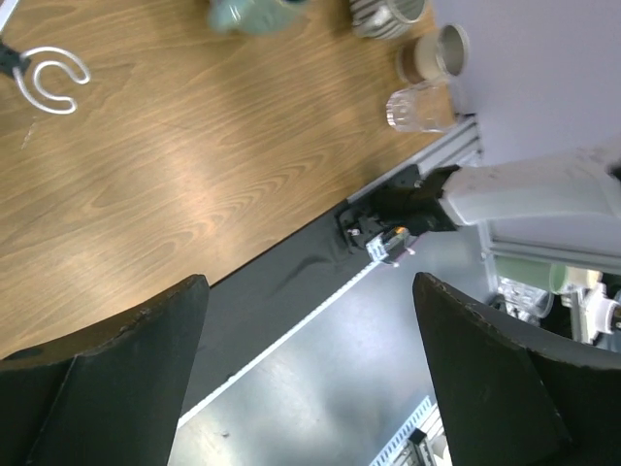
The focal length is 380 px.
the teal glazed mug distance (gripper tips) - 34.5 cm
